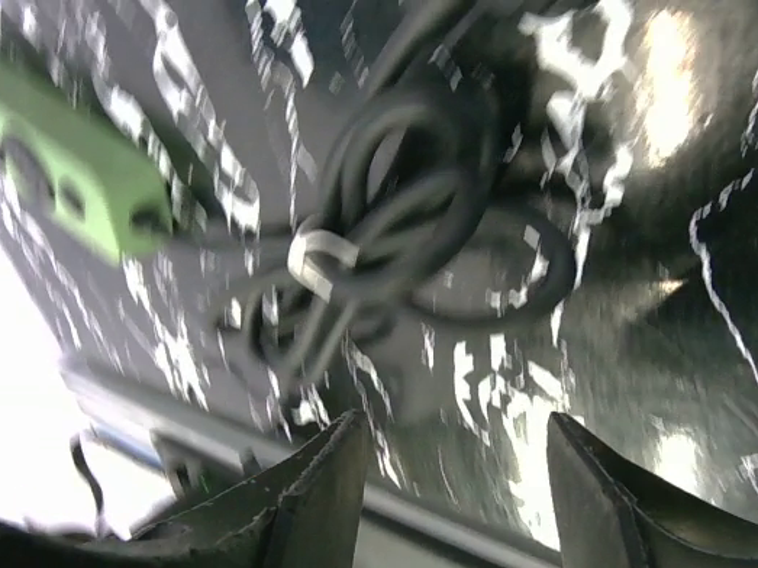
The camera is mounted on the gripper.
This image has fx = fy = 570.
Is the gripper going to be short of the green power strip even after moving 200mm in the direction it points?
no
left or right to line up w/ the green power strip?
left
